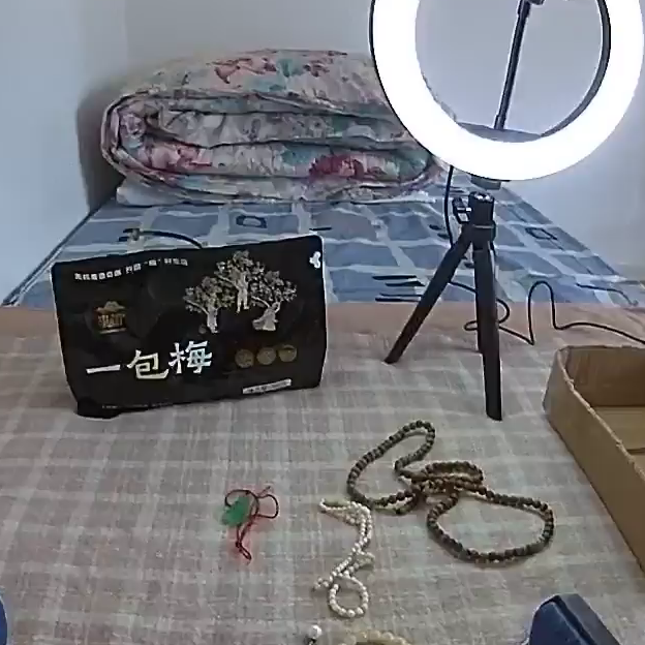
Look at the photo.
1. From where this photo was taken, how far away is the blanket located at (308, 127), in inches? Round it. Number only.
48
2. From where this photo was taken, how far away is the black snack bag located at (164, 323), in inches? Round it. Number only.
22
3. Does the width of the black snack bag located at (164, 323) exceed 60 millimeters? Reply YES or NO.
YES
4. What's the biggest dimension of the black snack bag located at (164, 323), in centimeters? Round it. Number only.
24
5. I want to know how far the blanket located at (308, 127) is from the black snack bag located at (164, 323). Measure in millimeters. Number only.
875
